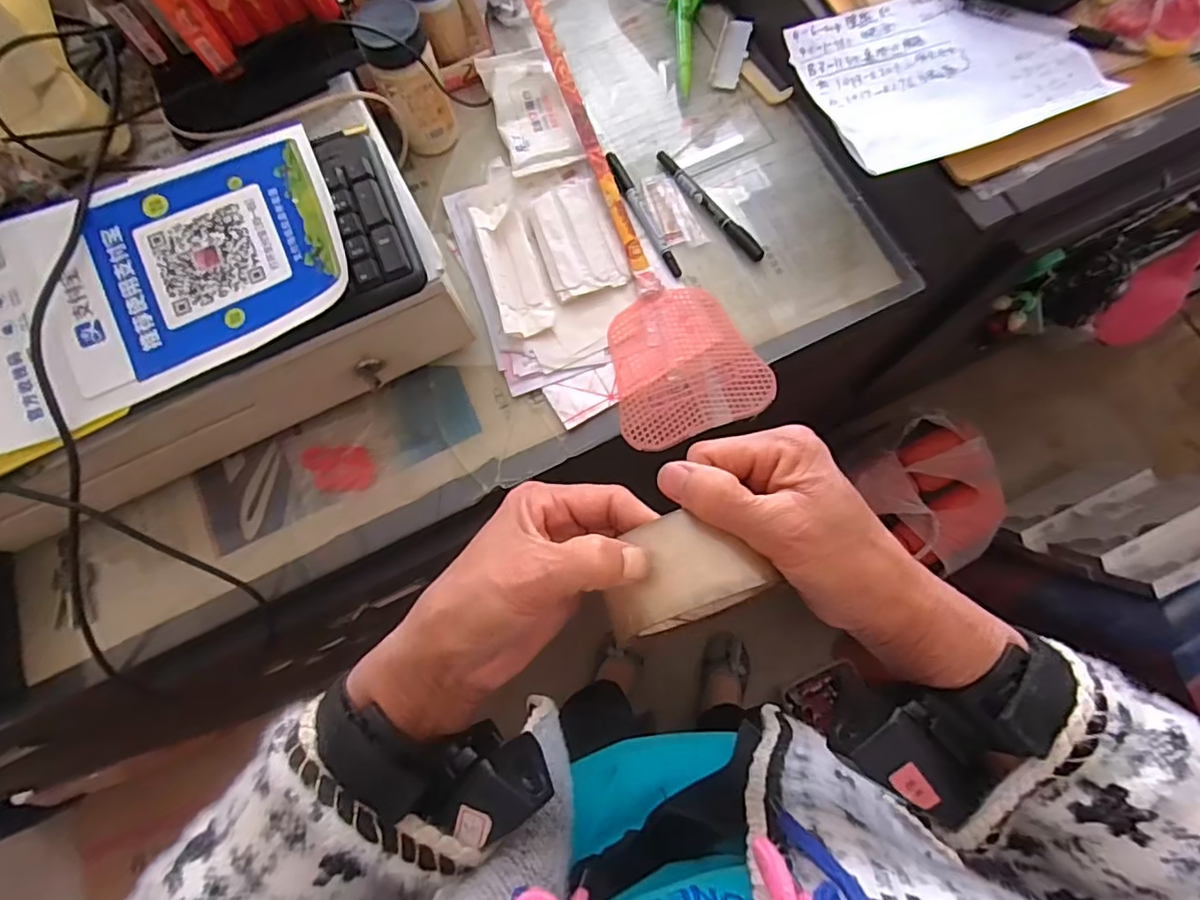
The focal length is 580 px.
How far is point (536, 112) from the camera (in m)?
0.536
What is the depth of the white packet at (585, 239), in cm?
50.6
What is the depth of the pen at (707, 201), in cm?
52.0
